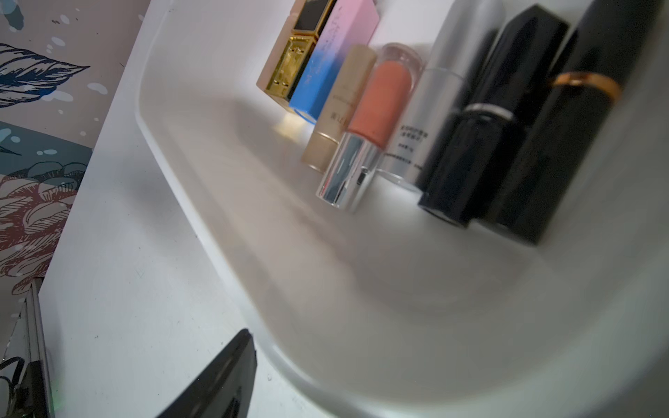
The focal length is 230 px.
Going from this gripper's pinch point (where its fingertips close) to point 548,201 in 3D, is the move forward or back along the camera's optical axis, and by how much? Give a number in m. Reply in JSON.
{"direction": "back", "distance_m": 0.021}

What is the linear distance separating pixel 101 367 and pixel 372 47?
14.72 inches

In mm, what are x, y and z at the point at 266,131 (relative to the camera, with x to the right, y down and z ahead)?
(-50, -52, 174)

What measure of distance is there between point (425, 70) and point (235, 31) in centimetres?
15.8

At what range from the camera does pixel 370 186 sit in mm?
123

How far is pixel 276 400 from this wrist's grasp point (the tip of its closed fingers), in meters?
0.068

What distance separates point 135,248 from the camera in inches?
10.08

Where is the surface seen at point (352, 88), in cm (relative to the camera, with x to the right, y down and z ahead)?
(0.9, -5.6, 11.9)

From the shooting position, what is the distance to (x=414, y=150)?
0.313ft

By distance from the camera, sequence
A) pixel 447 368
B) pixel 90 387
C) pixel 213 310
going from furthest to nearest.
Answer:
pixel 90 387
pixel 213 310
pixel 447 368

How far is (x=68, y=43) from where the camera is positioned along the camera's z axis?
0.417 meters

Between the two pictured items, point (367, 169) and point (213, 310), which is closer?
point (367, 169)

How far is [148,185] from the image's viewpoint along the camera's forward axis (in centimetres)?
27.2

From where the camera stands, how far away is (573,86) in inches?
2.92

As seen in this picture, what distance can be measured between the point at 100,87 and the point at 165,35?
472 millimetres

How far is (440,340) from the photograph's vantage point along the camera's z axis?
0.084 meters

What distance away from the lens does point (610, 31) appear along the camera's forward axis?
72 mm

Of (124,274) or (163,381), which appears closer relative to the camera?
(163,381)

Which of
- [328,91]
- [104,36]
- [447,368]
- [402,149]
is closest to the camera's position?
[447,368]

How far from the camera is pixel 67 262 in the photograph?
0.373 m

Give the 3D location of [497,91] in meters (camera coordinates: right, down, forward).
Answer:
(0.059, -0.039, 0.085)

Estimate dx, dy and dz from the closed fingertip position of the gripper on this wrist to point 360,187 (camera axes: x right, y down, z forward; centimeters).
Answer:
(1.2, -6.0, 2.1)

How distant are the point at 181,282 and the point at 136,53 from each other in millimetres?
429

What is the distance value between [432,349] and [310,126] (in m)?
0.128

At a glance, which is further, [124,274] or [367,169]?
[124,274]

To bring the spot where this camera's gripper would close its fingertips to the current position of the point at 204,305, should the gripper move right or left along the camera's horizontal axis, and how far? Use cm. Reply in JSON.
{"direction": "left", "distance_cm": 9.9}

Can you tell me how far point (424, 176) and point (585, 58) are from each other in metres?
0.058
